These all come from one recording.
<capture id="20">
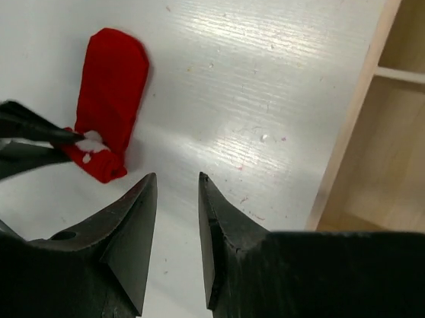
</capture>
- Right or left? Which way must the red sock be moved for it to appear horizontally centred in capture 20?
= right
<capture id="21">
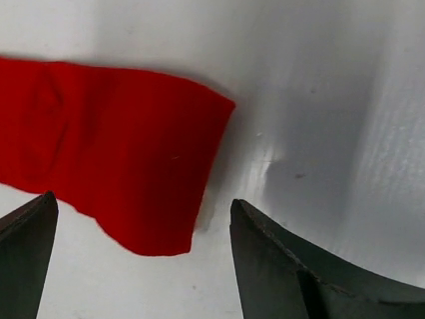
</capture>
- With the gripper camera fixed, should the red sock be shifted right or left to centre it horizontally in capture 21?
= right
